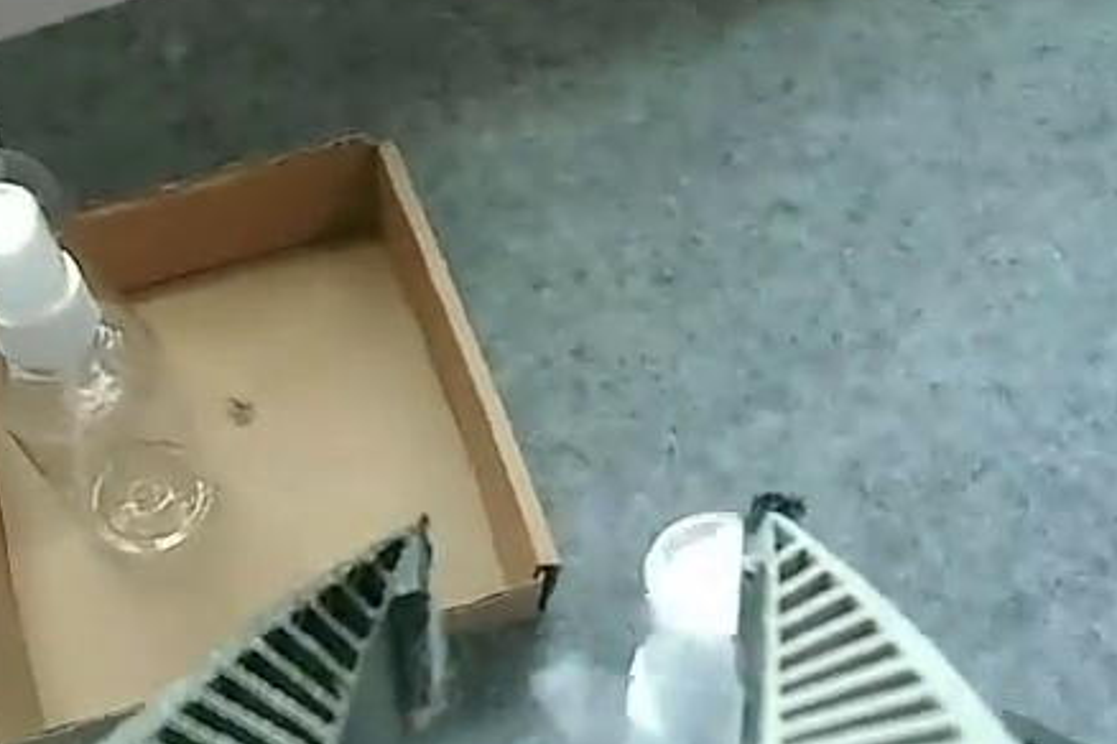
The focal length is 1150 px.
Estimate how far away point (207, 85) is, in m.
0.431
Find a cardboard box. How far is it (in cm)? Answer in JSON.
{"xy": [294, 286], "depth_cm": 38.9}
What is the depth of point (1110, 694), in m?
0.326
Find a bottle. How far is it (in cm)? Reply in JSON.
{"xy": [82, 401], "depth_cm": 27.2}
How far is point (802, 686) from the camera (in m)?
0.099
